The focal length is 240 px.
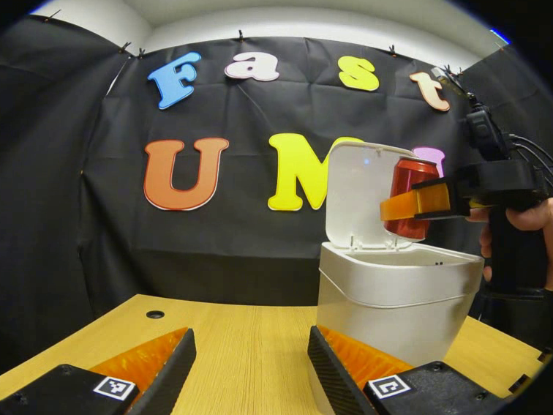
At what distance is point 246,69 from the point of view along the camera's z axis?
775 mm

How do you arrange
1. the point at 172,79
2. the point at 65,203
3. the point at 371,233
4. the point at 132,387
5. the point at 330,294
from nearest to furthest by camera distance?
1. the point at 132,387
2. the point at 330,294
3. the point at 371,233
4. the point at 65,203
5. the point at 172,79

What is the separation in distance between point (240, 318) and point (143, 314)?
0.28 metres

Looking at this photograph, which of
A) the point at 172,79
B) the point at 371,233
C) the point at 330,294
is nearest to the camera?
the point at 330,294

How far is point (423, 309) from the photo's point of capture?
19.3 cm

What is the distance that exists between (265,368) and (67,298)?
0.71 metres

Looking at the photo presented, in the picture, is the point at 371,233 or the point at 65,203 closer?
the point at 371,233

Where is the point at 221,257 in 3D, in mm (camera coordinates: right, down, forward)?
(-166, 169, 675)

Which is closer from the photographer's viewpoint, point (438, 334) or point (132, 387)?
point (132, 387)

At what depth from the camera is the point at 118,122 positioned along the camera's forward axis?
2.244 ft

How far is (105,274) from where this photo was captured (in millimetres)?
628

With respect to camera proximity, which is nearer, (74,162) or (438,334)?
(438,334)

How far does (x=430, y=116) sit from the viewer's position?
0.79 m

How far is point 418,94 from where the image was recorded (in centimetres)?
80.6

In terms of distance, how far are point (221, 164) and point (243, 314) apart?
53.3cm

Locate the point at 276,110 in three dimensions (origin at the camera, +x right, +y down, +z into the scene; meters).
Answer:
(0.006, -0.395, 0.776)

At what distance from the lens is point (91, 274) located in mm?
598

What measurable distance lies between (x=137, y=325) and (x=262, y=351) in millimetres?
324

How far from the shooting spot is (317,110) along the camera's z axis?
0.79m

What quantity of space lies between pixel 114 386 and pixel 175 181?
74.3 centimetres

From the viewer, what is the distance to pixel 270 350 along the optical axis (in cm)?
40.4

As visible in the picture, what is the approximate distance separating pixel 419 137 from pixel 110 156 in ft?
3.90

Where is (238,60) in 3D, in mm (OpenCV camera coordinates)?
(-132, -696, 774)
